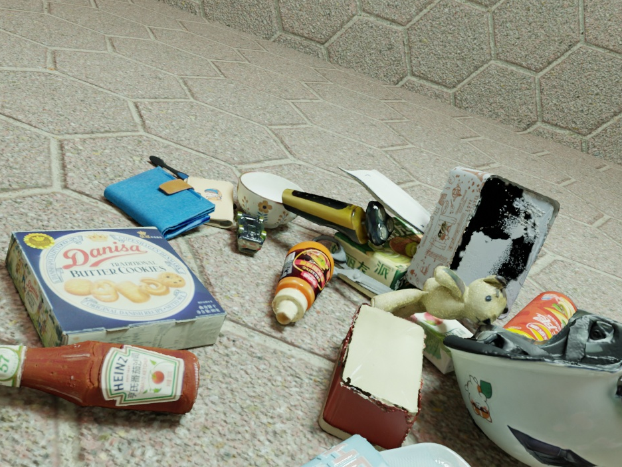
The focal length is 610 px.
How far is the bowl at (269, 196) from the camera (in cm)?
96.8
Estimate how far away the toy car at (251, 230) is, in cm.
89.0
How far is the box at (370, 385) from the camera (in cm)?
64.5
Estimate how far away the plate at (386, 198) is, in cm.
90.5
